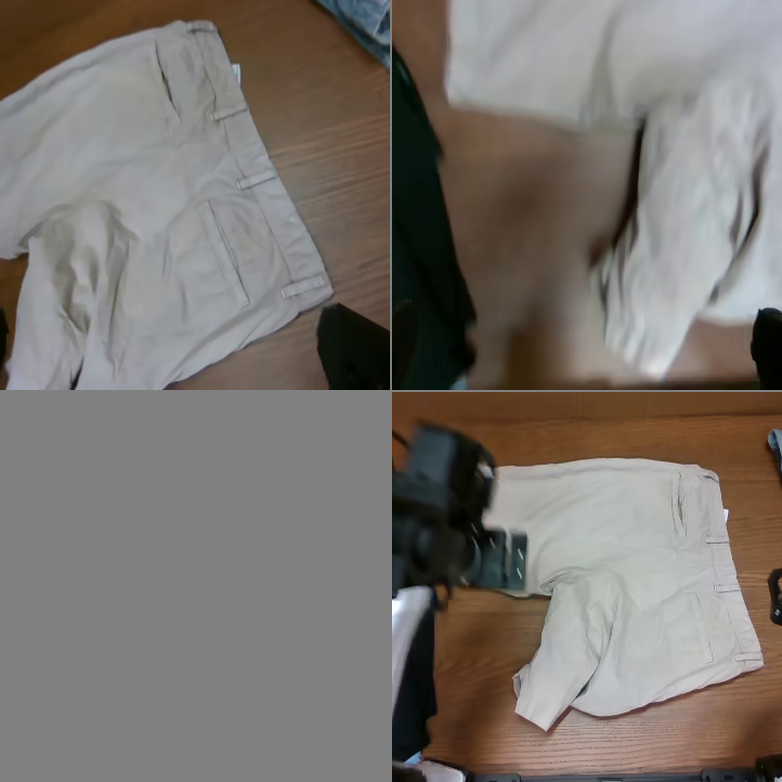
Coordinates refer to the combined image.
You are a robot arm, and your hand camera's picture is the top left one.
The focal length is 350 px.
Looking down the gripper's axis, how far ahead of the tips is the shorts located at 142,195? [mm] Leave out the unit.

396

Sideways move to line up with the shorts located at 142,195, please. [mm] Leave out the unit. Use signs: + is left.

+31

